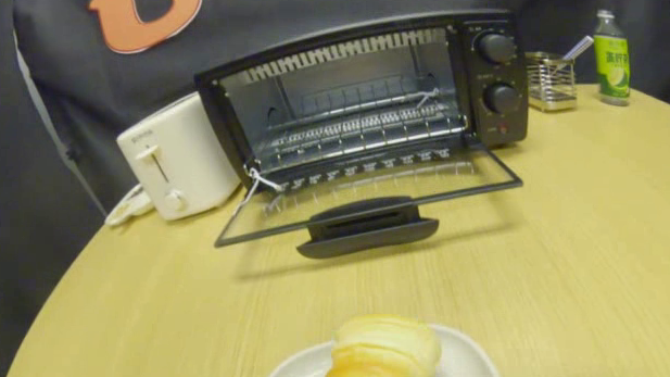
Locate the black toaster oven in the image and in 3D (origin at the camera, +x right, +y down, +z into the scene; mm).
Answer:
(366, 96), at (45, -167, 539)

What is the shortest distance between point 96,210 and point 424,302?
38.39 inches

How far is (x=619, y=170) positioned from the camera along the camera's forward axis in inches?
11.30

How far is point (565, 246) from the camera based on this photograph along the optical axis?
0.216m

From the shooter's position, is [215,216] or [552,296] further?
[215,216]

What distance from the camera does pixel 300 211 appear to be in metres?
0.371

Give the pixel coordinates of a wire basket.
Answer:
[551,79]

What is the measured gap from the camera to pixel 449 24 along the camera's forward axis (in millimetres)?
299

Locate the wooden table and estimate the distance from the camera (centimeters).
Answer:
[648, 242], 18.8 centimeters

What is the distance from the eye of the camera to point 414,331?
145 millimetres

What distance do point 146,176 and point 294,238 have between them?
0.241 m

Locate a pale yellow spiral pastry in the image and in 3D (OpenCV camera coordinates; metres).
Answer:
(379, 373), at (0.017, 0.085, 0.125)

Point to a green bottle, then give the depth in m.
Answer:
(611,58), 0.407 m

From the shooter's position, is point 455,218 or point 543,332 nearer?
point 543,332

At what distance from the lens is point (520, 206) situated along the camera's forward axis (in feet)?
0.904

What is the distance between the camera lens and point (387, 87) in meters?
0.535

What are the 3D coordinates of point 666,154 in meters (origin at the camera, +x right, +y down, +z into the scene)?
(0.390, -0.083, 0.292)

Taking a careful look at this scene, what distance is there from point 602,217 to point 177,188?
45.9 centimetres

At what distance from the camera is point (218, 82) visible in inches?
13.57

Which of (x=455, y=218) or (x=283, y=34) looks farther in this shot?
(x=283, y=34)

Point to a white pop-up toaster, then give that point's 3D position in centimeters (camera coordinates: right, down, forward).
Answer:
(176, 158), at (-19.1, -5.1, 40.4)

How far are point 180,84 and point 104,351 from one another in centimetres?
65.0

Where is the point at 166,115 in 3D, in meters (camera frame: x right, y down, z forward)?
(-0.198, -0.109, 0.383)
